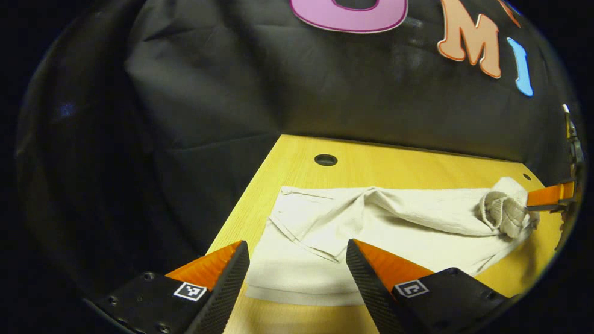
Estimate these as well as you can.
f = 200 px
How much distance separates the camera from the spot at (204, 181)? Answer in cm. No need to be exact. 55 cm.
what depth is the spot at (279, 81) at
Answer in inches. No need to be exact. 17 in.
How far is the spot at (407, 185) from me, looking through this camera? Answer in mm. 370 mm.
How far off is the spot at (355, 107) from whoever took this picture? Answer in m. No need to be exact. 0.46 m.
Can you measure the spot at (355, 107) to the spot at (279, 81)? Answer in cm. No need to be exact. 21 cm.
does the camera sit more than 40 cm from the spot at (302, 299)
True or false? False.
